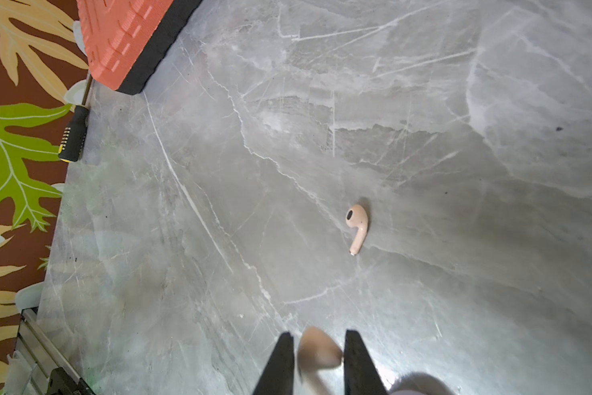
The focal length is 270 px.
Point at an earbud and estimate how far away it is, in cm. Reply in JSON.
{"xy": [355, 217], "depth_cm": 18.2}
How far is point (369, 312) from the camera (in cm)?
18.3
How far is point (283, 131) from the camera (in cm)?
24.2
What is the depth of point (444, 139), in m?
0.17
